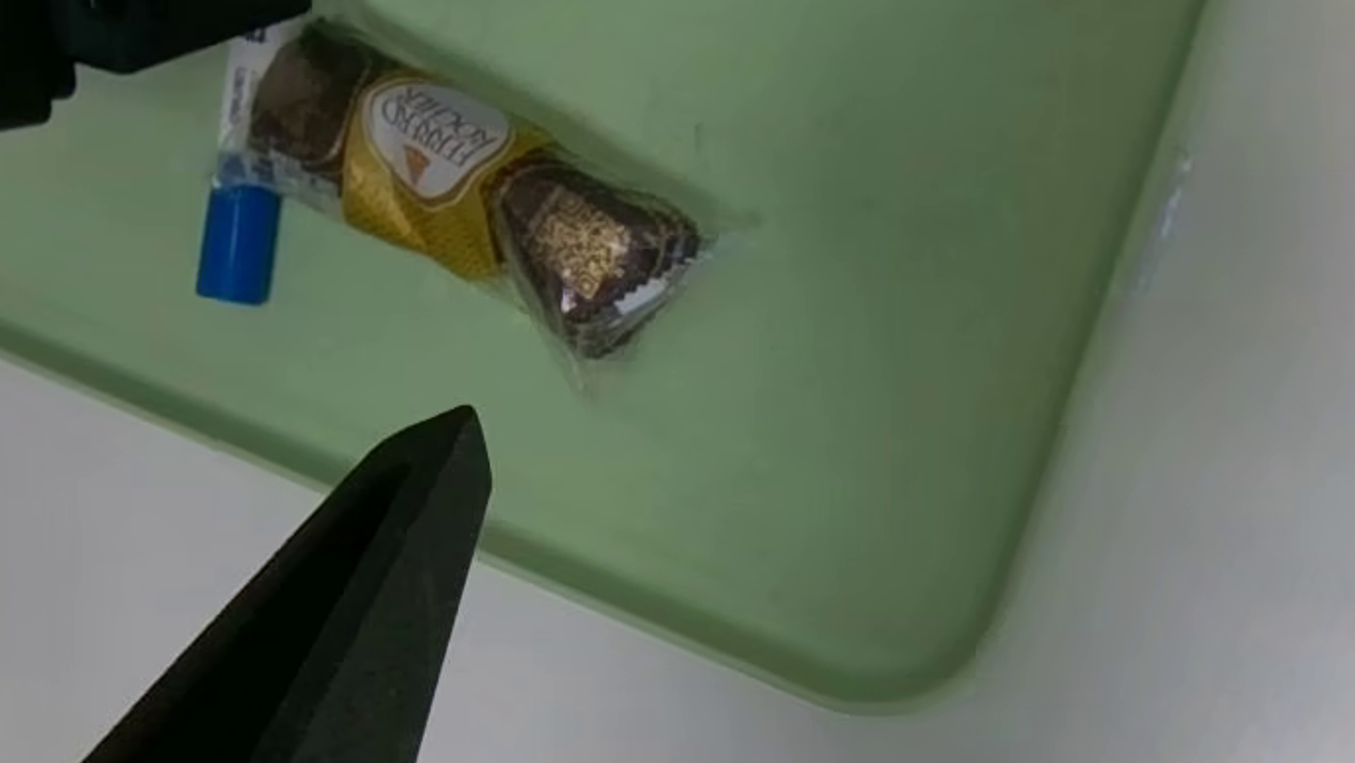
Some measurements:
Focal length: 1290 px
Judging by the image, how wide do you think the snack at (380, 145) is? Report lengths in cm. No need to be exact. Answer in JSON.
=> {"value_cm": 4}
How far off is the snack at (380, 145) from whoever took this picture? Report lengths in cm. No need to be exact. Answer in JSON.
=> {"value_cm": 29}
